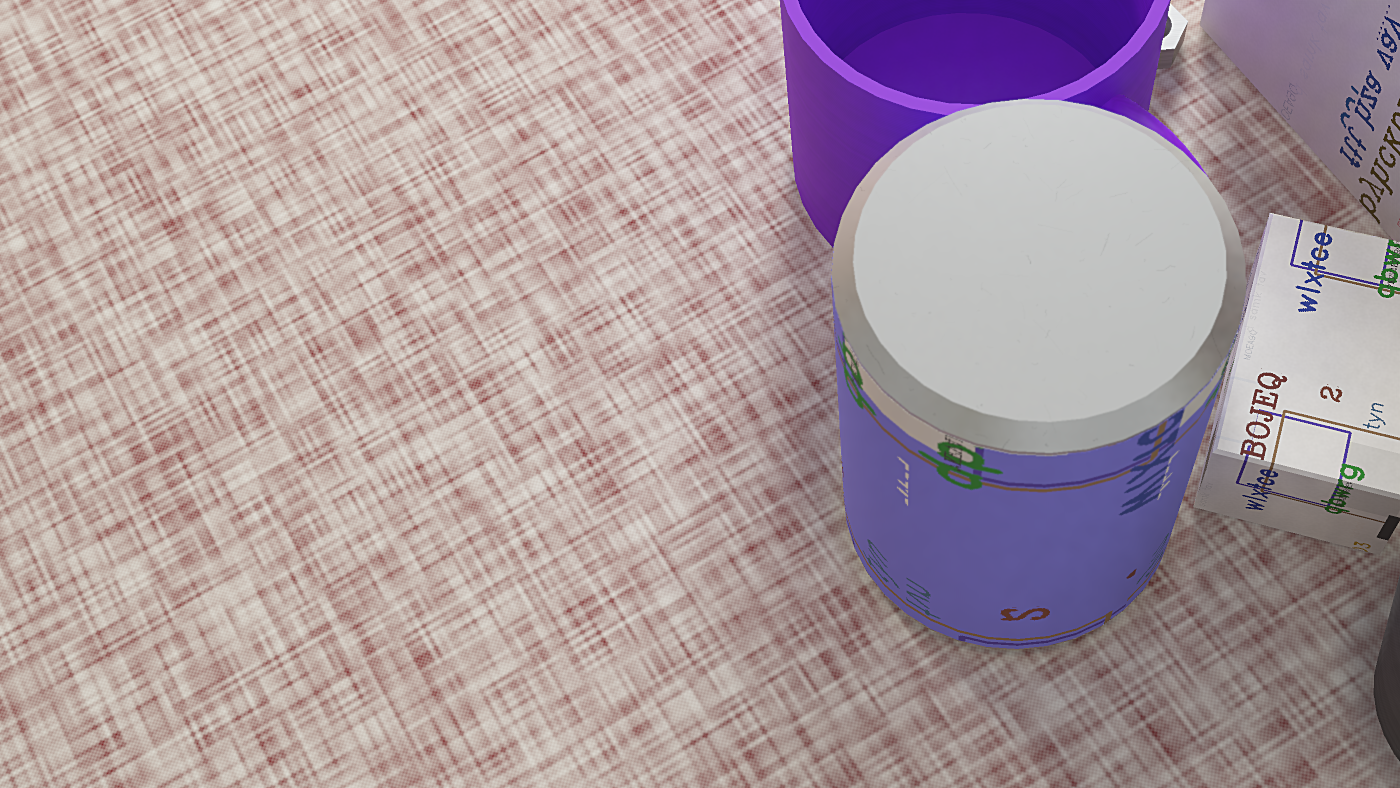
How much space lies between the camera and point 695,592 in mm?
440

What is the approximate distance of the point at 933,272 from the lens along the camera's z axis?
34.6cm

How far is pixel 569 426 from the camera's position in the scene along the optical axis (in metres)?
0.462

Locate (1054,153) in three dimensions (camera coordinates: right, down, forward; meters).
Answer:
(0.065, -0.044, 0.355)

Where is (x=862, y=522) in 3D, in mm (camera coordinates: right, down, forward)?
(35, 27, 412)

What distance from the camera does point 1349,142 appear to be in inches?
18.11

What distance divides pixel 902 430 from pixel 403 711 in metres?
0.149

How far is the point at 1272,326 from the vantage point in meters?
0.423

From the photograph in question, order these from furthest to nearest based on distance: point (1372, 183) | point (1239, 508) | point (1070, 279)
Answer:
point (1372, 183), point (1239, 508), point (1070, 279)

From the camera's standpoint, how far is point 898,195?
0.354m

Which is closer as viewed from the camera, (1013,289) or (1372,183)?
(1013,289)

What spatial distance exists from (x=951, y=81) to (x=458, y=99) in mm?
129

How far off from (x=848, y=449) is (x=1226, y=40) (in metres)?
0.174

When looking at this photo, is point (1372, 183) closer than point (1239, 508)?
No

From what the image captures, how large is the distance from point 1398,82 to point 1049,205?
126 mm

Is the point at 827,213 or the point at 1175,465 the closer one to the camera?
the point at 1175,465

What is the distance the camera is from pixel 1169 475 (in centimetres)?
36.4

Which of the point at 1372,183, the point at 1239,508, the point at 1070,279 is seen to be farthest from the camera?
the point at 1372,183

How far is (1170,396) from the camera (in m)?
0.333

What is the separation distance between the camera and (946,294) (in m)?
0.344

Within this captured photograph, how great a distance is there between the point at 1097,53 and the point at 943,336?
0.173 metres

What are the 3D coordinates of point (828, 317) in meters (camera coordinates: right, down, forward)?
(0.031, -0.019, 0.469)
